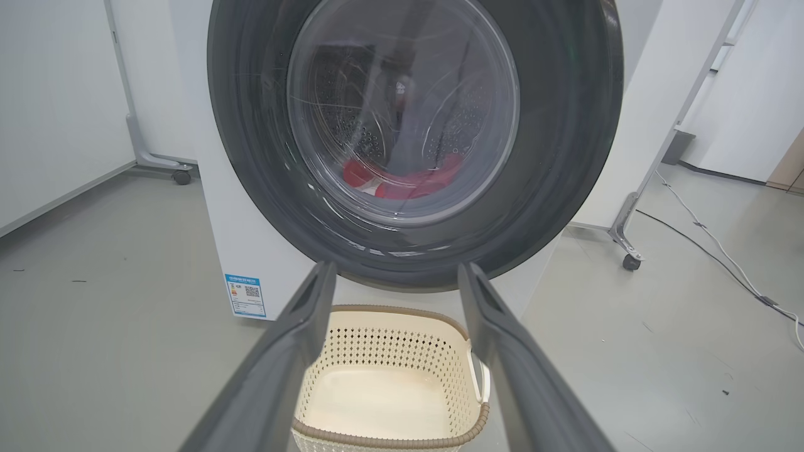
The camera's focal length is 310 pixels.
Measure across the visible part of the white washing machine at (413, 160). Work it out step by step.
Physical size ~ 53.0 cm
Opposite edges: (198, 160), (604, 160)
Apparent size = 604 - 198 = 406 px
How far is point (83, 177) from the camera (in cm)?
87.9
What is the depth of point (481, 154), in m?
0.451
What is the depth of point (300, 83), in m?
0.412
